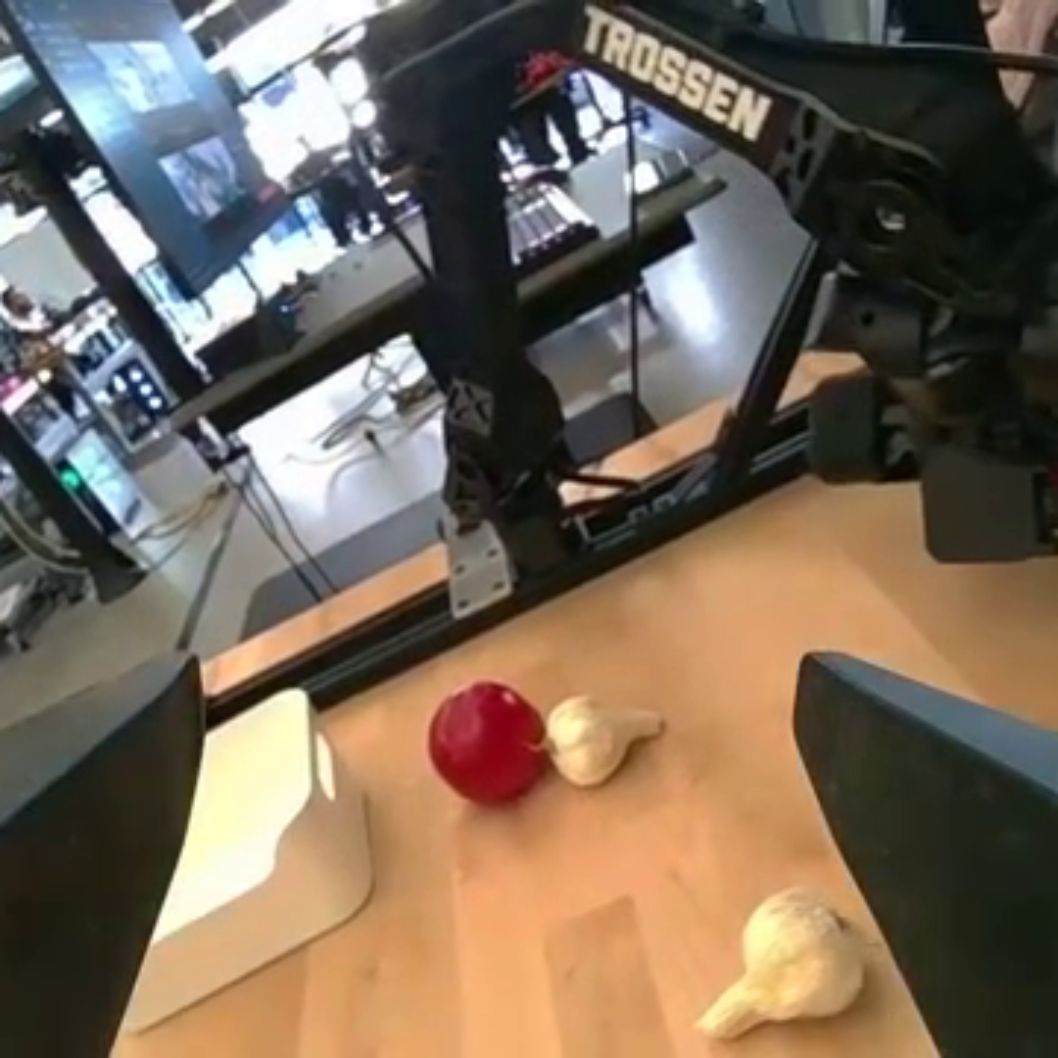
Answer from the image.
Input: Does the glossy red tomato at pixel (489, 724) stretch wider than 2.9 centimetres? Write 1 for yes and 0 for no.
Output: 1
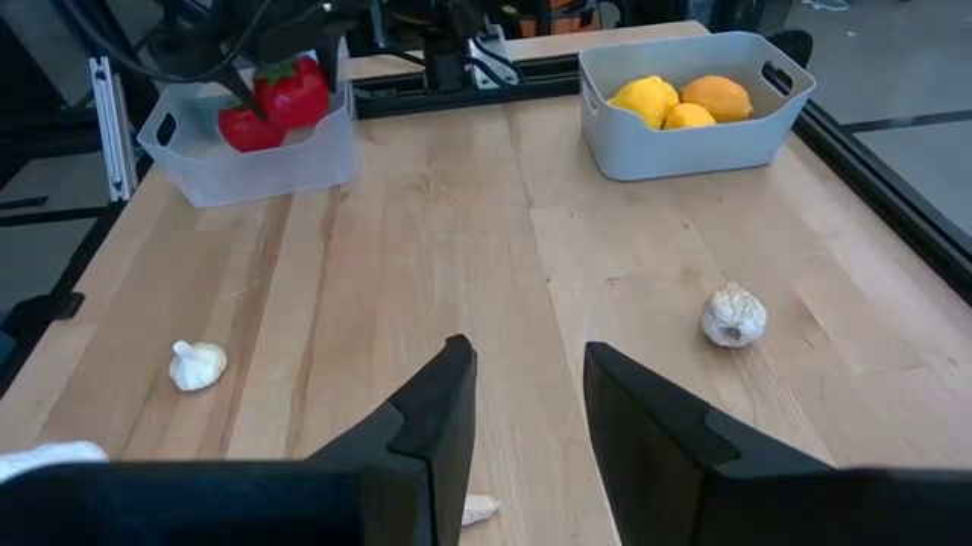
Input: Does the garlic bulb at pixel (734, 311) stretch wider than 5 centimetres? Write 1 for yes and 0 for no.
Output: 0
